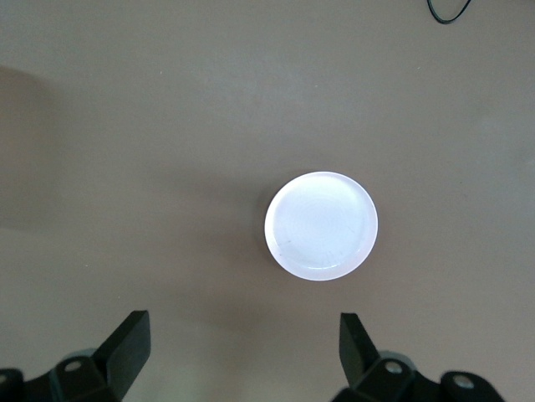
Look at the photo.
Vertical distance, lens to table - 52.7 centimetres
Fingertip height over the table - 37.9 centimetres
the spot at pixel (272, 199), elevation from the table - 1.9 centimetres
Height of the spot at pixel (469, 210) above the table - 0.0 centimetres
